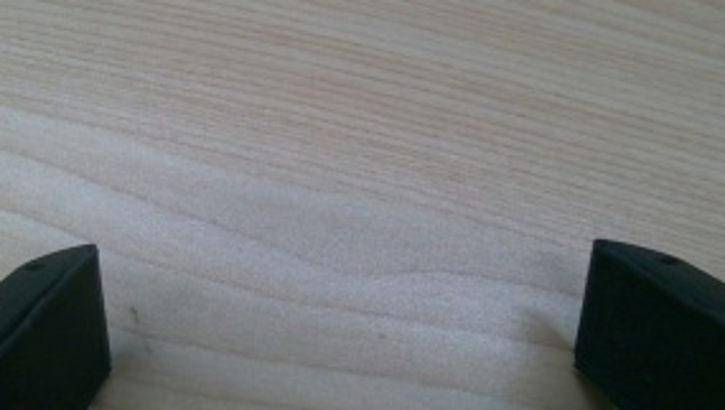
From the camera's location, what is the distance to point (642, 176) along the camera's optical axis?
0.139 meters

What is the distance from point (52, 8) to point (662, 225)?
0.527ft

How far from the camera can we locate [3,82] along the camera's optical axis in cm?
12.6

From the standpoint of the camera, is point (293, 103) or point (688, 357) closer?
point (688, 357)

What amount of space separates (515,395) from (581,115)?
0.072 meters

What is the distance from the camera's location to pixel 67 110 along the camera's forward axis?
0.410 feet

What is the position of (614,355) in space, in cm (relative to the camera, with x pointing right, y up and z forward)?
(3.9, -2.3, 8.9)

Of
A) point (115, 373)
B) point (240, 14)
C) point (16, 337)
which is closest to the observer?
point (16, 337)

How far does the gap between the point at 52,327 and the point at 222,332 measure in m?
0.045

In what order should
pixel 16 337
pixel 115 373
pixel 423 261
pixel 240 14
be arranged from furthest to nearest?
pixel 240 14 > pixel 423 261 > pixel 115 373 > pixel 16 337

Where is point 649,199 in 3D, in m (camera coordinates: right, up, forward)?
(0.066, 0.001, 0.137)

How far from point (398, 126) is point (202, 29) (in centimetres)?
5.7

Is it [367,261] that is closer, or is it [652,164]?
[367,261]

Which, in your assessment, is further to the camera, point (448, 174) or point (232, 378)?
point (448, 174)

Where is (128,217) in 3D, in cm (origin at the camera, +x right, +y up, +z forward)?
(-5.1, -0.3, 11.6)

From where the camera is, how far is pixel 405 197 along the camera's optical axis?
0.421ft

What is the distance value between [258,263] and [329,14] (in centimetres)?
7.3

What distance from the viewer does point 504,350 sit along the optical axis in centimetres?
11.6

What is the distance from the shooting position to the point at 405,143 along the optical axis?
13.5 centimetres

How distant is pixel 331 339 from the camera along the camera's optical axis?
111 mm

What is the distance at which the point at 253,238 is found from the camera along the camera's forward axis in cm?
11.8

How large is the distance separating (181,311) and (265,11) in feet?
0.276

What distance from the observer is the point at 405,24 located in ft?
0.498
